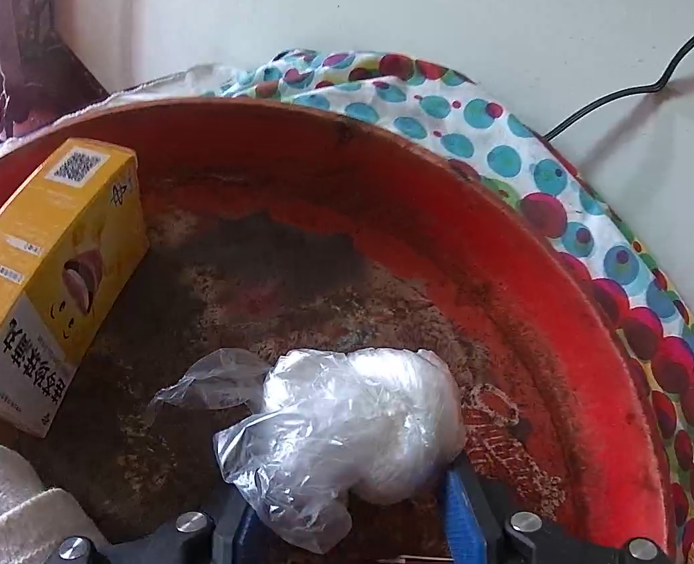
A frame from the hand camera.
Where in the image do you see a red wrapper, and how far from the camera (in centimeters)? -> I can't tell, because I don't see any red wrapper.
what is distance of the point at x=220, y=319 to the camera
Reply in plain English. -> The depth is 14.8 centimetres.
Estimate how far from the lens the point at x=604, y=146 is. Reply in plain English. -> 26.5 centimetres or so.
